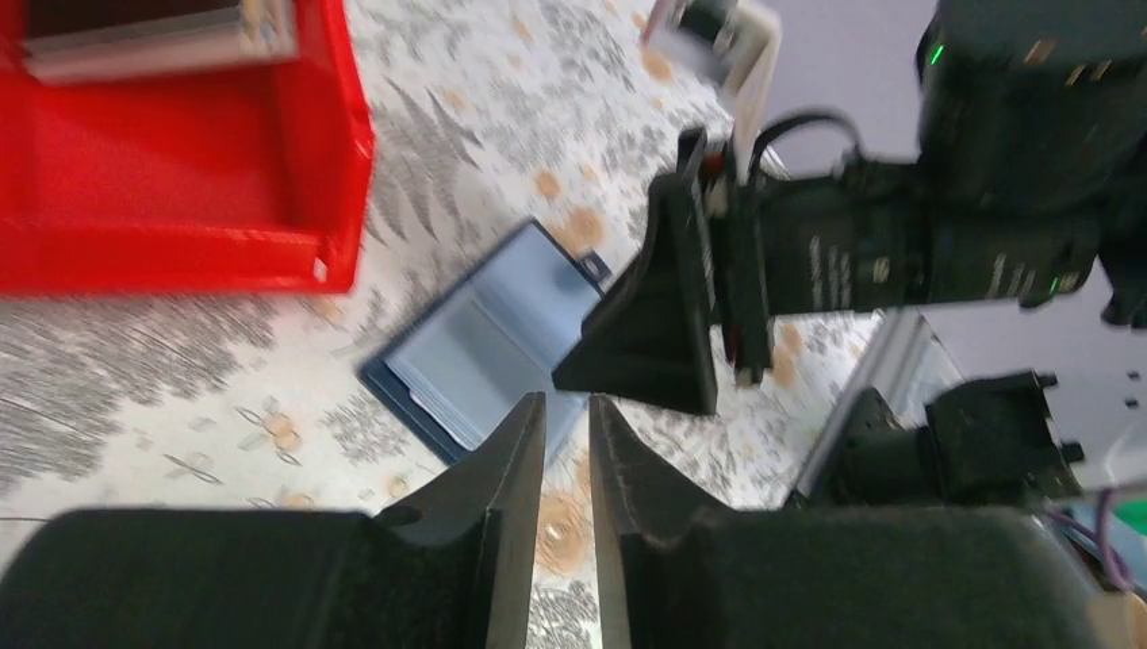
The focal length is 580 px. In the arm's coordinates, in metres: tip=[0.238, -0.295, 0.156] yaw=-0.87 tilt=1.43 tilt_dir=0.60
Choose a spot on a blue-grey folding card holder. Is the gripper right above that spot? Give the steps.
Blue-grey folding card holder: at (475, 354)
Where the gripper would land: (379, 510)
Error right in the image ≈ 0.033 m
Error up in the image ≈ 0.082 m
Image right, in the arm's axes = (cos(yaw), sin(yaw)) = (cos(-0.87), sin(-0.87)) = (0.645, -0.764)
Image up, in the arm's axes = (-sin(yaw), cos(yaw)) = (0.764, 0.645)
Move = error right * image right + error up * image up = 0.033 * (0.645, -0.764) + 0.082 * (0.764, 0.645) = (0.084, 0.028) m
New position = tip + move = (0.238, -0.295) + (0.084, 0.028) = (0.322, -0.267) m
Distance to move = sqrt(0.084^2 + 0.028^2) = 0.089 m
Lined up (within 0.02 m)? 0.089 >= 0.02, so no
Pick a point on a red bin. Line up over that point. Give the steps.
Red bin: at (184, 181)
Where the gripper would land: (379, 510)
Error right in the image ≈ -0.113 m
Error up in the image ≈ 0.129 m
Image right, in the arm's axes = (cos(yaw), sin(yaw)) = (cos(-0.87), sin(-0.87)) = (0.645, -0.764)
Image up, in the arm's axes = (-sin(yaw), cos(yaw)) = (0.764, 0.645)
Move = error right * image right + error up * image up = -0.113 * (0.645, -0.764) + 0.129 * (0.764, 0.645) = (0.026, 0.170) m
New position = tip + move = (0.238, -0.295) + (0.026, 0.170) = (0.264, -0.125) m
Distance to move = sqrt(0.026^2 + 0.170^2) = 0.172 m
Already lined up (within 0.02 m)? 0.172 >= 0.02, so no
